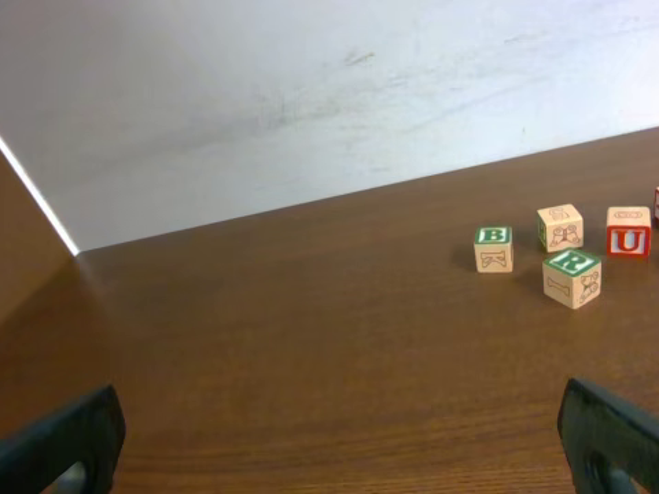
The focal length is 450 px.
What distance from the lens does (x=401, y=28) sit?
1.706 feet

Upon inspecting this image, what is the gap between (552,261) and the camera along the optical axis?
1.091ft

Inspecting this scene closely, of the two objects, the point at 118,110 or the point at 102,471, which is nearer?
the point at 102,471

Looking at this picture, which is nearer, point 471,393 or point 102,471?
point 102,471

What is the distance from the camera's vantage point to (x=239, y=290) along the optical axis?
489mm

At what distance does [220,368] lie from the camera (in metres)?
0.385

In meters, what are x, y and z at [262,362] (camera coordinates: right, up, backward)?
(-0.055, -0.097, -0.375)

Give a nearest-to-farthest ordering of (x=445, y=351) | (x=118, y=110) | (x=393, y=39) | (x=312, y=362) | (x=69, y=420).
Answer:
1. (x=69, y=420)
2. (x=445, y=351)
3. (x=312, y=362)
4. (x=393, y=39)
5. (x=118, y=110)

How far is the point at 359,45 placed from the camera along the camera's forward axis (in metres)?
0.536

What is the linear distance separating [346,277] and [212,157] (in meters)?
0.300

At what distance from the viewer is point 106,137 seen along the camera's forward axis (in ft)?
2.084

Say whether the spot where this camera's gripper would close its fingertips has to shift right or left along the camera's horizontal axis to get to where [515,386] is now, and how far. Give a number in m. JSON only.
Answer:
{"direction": "right", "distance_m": 0.118}

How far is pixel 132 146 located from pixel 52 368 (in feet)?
1.048

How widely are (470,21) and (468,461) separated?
18.51 inches

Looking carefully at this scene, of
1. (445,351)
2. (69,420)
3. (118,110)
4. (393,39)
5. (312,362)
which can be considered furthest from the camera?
(118,110)

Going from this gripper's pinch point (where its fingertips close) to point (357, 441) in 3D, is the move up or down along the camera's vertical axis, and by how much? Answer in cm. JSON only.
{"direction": "down", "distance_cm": 9.0}

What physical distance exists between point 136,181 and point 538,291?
0.566 metres

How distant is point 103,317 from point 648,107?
705 mm

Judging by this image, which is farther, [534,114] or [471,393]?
[534,114]

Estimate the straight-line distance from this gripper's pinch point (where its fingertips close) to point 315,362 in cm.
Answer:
26.8

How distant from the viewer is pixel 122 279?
1.975 feet

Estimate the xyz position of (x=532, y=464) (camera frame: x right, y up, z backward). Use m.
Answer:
(0.111, -0.119, -0.238)

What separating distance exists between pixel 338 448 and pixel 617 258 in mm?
272

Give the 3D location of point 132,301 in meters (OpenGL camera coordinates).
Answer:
(-0.235, -0.065, -0.539)

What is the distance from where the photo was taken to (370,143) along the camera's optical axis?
1.954 ft

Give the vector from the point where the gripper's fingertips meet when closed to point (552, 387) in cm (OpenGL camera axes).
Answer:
(13.8, -5.5, -17.9)

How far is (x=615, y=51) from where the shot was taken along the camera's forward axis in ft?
1.657
